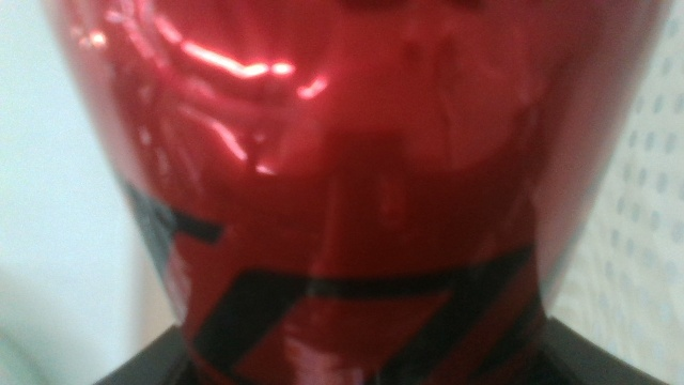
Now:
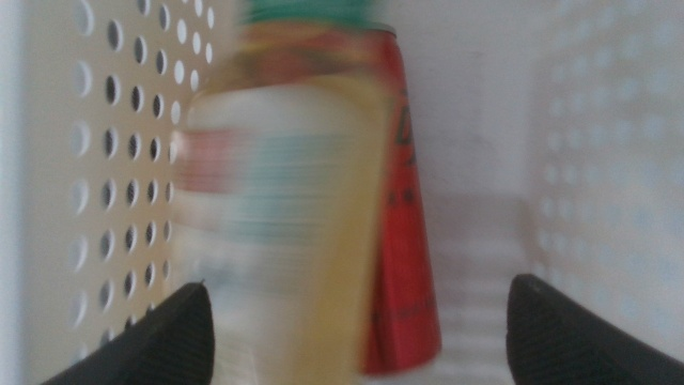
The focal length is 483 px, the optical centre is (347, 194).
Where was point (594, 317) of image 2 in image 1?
on the gripper
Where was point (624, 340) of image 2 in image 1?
on the gripper
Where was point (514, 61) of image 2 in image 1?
out of view
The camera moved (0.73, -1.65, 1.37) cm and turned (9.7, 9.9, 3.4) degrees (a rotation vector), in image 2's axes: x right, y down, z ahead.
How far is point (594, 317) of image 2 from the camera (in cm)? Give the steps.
Same point in image 1: it moves with the camera, so can't triangulate
Depth by eye ≈ 9.4 cm
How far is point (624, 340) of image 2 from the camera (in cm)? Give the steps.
Same point in image 1: it moves with the camera, so can't triangulate
Depth by eye ≈ 8.5 cm
